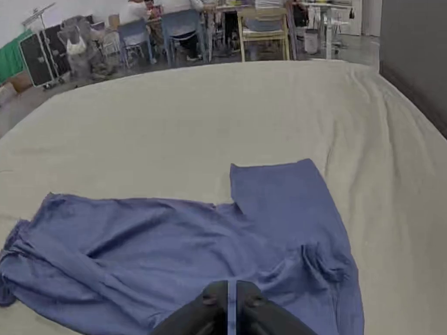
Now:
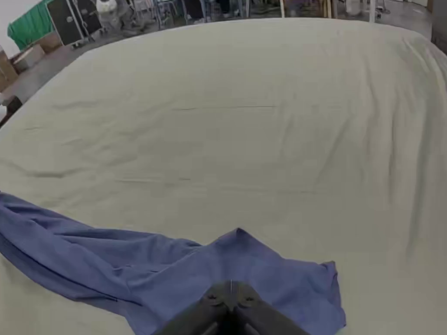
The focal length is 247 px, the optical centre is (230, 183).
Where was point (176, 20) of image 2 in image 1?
[142, 64]
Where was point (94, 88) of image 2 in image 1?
[59, 133]
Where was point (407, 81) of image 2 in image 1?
[348, 115]
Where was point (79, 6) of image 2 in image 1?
[51, 47]
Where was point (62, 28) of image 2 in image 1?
[34, 68]
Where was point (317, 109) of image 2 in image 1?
[257, 151]
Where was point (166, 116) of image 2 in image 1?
[121, 162]
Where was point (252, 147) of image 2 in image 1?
[195, 189]
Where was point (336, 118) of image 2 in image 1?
[273, 157]
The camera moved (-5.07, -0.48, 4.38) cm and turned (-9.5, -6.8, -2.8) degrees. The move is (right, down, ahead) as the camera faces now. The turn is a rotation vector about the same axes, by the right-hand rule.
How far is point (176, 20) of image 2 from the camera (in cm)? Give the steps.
Same point in image 1: (142, 64)
Lens distortion: too large to triangulate
Estimated depth ≈ 344.2 cm
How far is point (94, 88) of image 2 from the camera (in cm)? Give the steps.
Same point in image 1: (59, 133)
Lens distortion: too large to triangulate
Estimated depth ≈ 79.5 cm
